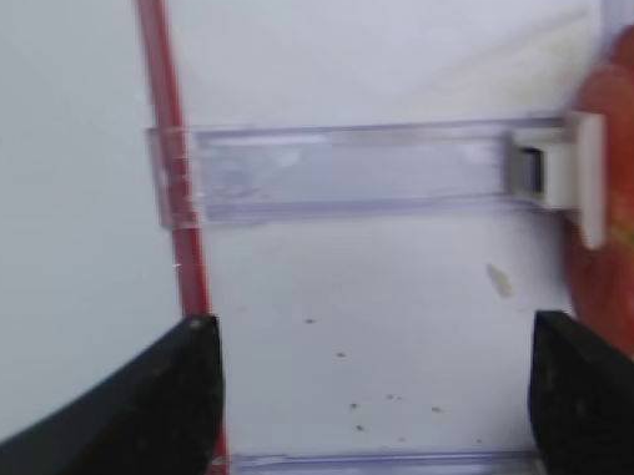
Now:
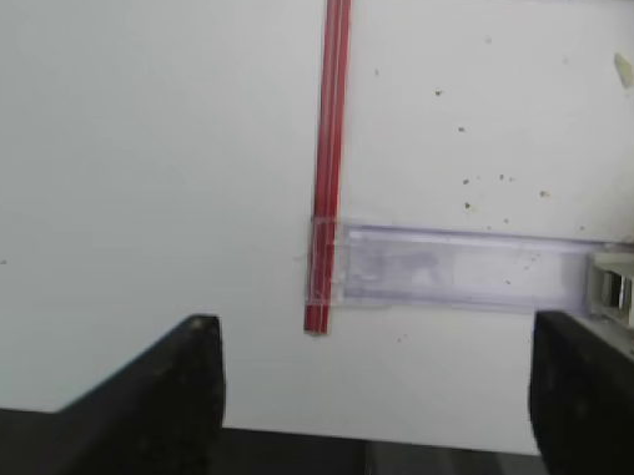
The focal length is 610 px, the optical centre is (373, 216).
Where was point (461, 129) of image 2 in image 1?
[339, 354]
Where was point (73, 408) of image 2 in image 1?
on the gripper
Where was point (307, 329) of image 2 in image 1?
out of view
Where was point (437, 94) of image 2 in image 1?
[308, 321]
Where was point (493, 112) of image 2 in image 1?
[370, 336]
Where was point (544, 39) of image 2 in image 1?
[411, 258]
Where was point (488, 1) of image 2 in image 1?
[345, 228]
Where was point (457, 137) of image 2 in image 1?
[336, 363]
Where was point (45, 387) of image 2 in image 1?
out of view
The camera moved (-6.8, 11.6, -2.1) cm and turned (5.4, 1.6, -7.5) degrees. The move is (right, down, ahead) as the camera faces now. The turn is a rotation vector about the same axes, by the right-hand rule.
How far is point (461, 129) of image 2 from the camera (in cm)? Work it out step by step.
Match in image 1: (339, 354)
Lens distortion: small
Without the rotation = (339, 354) rotated by (-5.4, -1.6, 7.5) degrees = (299, 409)
Parallax in y = 409 − 129 = 280 px
Pixels from centre = 409 − 216 = 193 px
Depth = (focal length × move down − pixels from centre × move ahead) / parallax = (610 × 11.6 − 193 × (-2.1)) / 280 = (7076 − (-405.3)) / 280 = 7481.3 / 280 = 26.7 cm
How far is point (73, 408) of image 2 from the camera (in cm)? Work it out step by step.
Match in image 1: it moves with the camera, so can't triangulate
Depth ≈ 8.3 cm
